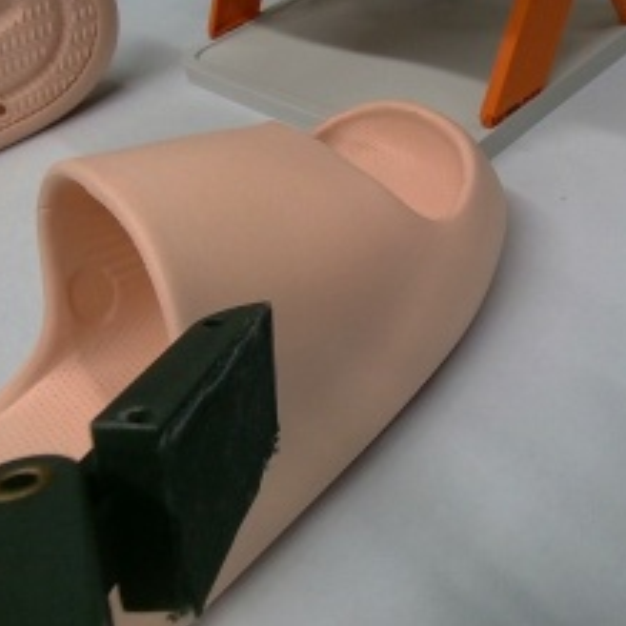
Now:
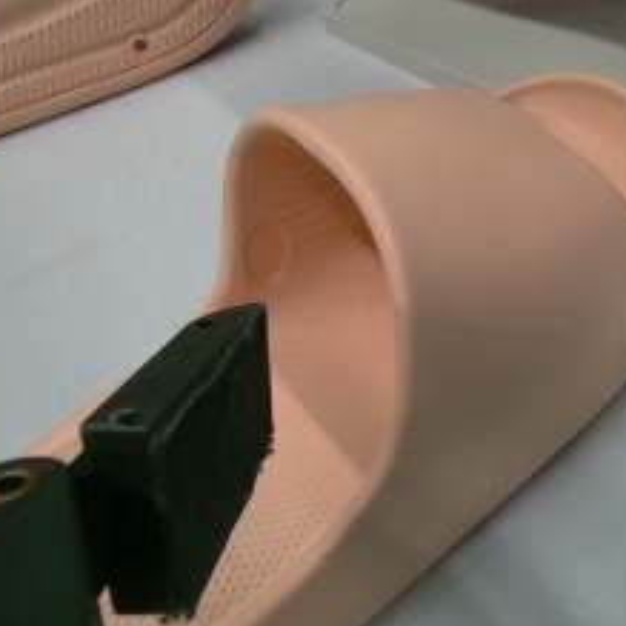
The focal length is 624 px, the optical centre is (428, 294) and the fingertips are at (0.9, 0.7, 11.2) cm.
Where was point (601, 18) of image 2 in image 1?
[435, 48]
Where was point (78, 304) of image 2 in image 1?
out of view
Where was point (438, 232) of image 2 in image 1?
[211, 260]
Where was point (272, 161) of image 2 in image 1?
[83, 209]
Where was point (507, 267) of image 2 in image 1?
[284, 283]
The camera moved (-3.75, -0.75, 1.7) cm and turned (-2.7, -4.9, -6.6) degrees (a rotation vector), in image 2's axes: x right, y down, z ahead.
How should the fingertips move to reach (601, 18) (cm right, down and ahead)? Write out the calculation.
Match in image 1: (435, 48)
Lens distortion: small
Corrected for the turn = (435, 48) rotated by (2.7, 4.9, 6.6) degrees = (520, 17)
Disparity in x = 520 - 601 = -81 px
Pixels from centre = 520 - 428 = 92 px
Depth = (focal length * move right - pixels from centre * move ahead) / disparity = (624 * (-3.75) - 92 * 1.7) / (-81) = (-2340 - 156.4) / (-81) = -2496.4 / (-81) = 30.8 cm
Right of the camera ≈ 8.7 cm
Down from the camera ≈ -13.8 cm
Offset = (right, down, depth) - fingertips = (8.7, -13.8, 30.8) - (0.9, 0.7, 11.2) = (7.8, -14.5, 19.6) cm
Between the fingers? no
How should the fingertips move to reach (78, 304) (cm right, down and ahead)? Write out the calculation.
Match in image 1: out of view, so can't triangulate
Depth ≈ 24.0 cm
Right of the camera = (x - centre x) * depth / focal length = (78 - 428) * 24.0 / 624 = -13.5 cm
Down from the camera = (y - centre y) * depth / focal length = (304 - 294) * 24.0 / 624 = 0.4 cm
Offset = (right, down, depth) - fingertips = (-13.5, 0.4, 24.0) - (0.9, 0.7, 11.2) = (-14.4, -0.3, 12.8) cm
Between the fingers? no
